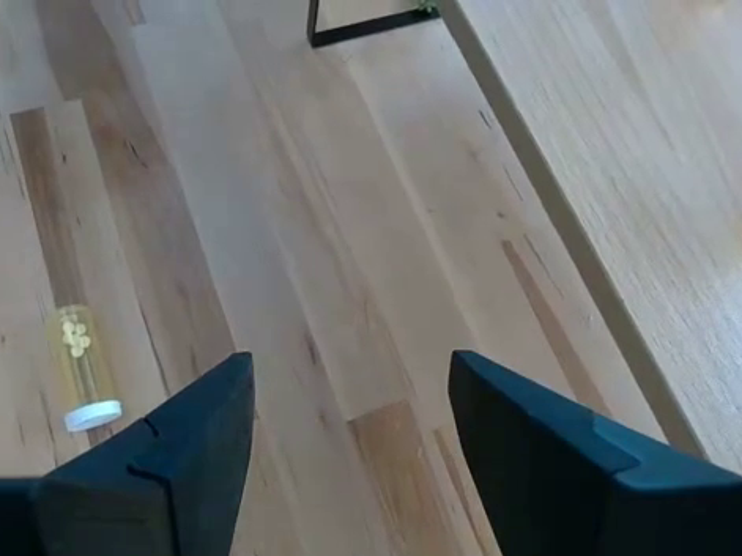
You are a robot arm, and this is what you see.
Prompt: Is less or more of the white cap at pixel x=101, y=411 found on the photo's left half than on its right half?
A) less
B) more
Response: B

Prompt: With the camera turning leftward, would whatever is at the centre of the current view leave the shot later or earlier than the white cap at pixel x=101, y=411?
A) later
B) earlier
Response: B

